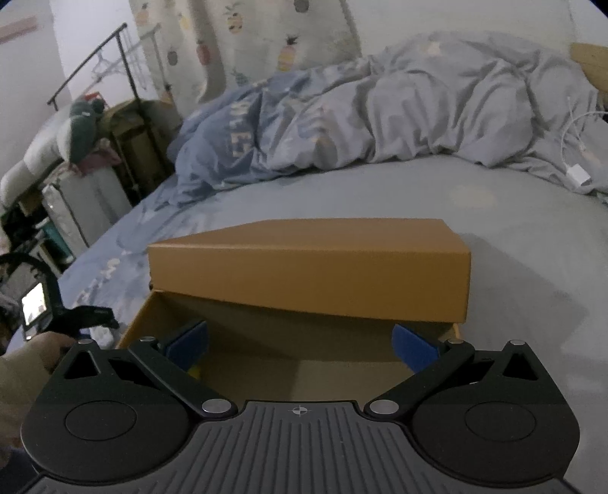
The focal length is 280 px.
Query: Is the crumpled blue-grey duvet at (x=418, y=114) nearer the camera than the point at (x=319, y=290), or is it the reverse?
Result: point at (x=319, y=290)
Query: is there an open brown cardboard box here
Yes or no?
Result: yes
